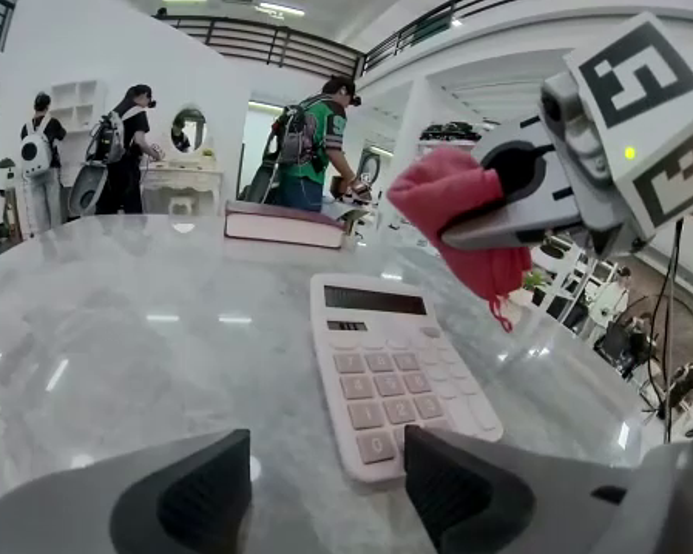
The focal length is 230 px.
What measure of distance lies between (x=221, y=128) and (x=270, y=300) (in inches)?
137.29

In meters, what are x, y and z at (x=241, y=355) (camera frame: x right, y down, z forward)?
(-0.072, 0.052, 0.143)

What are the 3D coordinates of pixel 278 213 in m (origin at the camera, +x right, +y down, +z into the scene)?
(-0.123, -0.119, 0.421)

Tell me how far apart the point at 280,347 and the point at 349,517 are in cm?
11.8

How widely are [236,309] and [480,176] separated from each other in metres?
0.211

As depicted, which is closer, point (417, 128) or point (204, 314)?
point (204, 314)

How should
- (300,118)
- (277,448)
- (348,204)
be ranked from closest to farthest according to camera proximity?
(277,448) < (300,118) < (348,204)

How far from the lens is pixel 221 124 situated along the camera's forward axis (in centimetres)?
261.7

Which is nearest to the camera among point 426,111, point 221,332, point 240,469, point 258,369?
point 240,469

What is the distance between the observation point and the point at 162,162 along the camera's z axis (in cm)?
229.0

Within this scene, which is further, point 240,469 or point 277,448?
point 277,448

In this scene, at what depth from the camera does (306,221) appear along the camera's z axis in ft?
1.395

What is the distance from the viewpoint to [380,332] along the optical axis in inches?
6.74

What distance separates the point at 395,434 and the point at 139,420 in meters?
0.134

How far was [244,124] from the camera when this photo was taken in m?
2.759

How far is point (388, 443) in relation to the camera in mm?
96

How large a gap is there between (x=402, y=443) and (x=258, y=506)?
7.5 cm

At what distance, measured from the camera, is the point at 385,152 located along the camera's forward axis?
6617mm

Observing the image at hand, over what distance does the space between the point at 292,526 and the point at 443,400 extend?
112 mm

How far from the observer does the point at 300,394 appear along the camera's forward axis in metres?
0.127

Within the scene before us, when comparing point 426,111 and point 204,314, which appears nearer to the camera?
point 204,314

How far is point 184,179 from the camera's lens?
238.6 cm

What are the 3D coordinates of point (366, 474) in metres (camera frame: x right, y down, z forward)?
(0.011, 0.087, 0.081)
